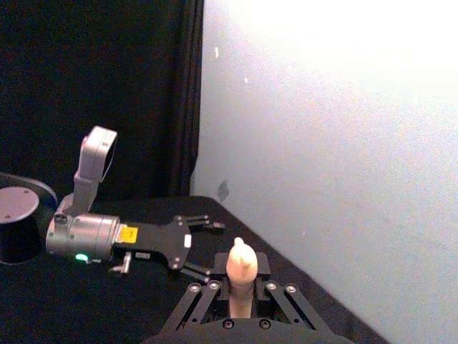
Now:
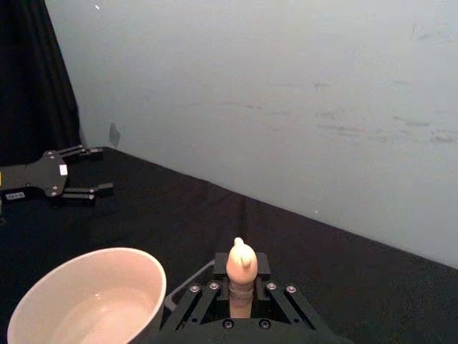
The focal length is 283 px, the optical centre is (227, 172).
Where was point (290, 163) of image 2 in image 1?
[426, 302]
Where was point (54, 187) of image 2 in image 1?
[177, 258]
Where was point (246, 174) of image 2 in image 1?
[360, 289]
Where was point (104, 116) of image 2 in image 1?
[220, 171]
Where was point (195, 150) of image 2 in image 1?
[304, 238]
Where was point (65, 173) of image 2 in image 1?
[188, 245]
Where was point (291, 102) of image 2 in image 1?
[447, 236]
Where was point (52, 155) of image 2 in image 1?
[181, 221]
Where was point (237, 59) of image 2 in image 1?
[385, 167]
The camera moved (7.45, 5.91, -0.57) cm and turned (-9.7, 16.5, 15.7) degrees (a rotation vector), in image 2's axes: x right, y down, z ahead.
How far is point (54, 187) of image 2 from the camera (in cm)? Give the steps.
Same point in image 1: (177, 258)
Lens distortion: small
Without the rotation = (177, 258) rotated by (9.7, -16.5, -15.7) degrees = (112, 235)
Disparity in x = 112 - 54 = 58 px
Pixels from centre = 112 - 227 = -115 px
Depth = (focal length * move right - pixels from centre * move ahead) / disparity = (283 * 7.45 - (-115) * (-0.57)) / 58 = (2108.35 - 65.55) / 58 = 2042.8 / 58 = 35.2 cm
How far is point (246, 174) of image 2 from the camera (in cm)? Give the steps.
Same point in image 1: (360, 289)
Lens distortion: small
Without the rotation = (360, 289) rotated by (9.7, -16.5, -15.7) degrees = (284, 204)
Disparity in x = 284 - 246 = 38 px
Pixels from centre = 284 - 227 = 57 px
Depth = (focal length * move right - pixels from centre * move ahead) / disparity = (283 * 7.45 - 57 * (-0.57)) / 38 = (2108.35 - (-32.49)) / 38 = 2140.84 / 38 = 56.3 cm
